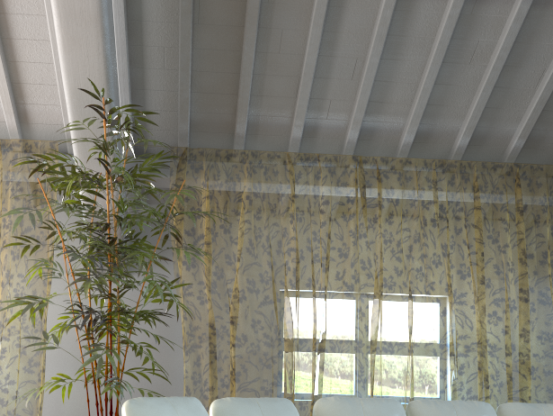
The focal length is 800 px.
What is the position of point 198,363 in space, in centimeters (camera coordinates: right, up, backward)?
(-117, -232, -1178)

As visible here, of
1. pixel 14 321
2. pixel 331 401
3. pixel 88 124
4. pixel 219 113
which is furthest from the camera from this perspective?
pixel 14 321

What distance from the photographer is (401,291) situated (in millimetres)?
11181

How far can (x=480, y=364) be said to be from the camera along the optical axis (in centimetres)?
1445

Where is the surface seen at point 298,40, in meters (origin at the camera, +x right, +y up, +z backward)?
(0.15, 1.12, -5.45)

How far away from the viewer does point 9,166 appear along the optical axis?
12.7m

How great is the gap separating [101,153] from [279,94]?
1.41 m

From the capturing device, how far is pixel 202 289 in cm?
1215

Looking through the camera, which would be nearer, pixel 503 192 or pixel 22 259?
pixel 503 192

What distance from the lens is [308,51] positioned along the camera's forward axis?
17.9 feet

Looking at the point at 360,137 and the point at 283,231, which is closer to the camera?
the point at 360,137

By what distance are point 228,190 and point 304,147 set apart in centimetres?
567

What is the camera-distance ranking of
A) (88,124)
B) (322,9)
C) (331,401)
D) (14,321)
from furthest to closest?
(14,321)
(322,9)
(88,124)
(331,401)

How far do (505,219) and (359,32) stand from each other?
6.97 m

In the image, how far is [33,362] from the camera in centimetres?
1252

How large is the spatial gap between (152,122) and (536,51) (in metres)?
2.67

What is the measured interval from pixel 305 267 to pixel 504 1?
7.14 metres

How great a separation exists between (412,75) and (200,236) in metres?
6.94

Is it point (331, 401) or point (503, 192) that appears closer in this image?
point (331, 401)

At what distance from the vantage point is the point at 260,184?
1215 cm

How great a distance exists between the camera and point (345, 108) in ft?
19.6

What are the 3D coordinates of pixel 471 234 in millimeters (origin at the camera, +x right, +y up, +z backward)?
(2820, -392, -11721)

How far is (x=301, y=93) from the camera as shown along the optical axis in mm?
5752
